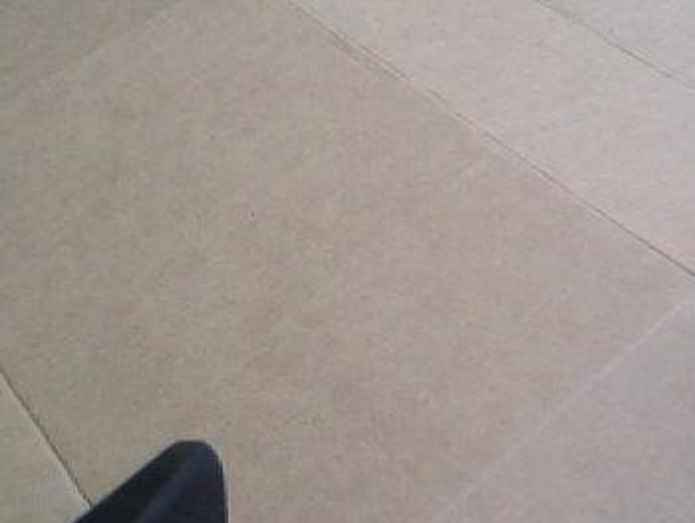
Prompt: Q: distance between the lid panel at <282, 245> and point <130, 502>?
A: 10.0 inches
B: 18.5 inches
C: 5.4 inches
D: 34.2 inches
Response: A: 10.0 inches

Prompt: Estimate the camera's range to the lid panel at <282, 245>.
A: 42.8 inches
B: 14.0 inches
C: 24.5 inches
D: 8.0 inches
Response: B: 14.0 inches

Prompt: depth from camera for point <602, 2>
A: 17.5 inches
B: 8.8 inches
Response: A: 17.5 inches

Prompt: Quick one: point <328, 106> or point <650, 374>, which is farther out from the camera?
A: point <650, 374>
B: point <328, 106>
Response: B: point <328, 106>

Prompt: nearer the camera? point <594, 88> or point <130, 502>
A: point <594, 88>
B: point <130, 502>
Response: B: point <130, 502>

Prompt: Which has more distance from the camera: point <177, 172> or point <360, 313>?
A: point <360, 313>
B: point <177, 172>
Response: B: point <177, 172>

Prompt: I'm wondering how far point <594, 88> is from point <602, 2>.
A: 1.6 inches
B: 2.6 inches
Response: B: 2.6 inches

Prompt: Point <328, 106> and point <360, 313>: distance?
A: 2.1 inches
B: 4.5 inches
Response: B: 4.5 inches

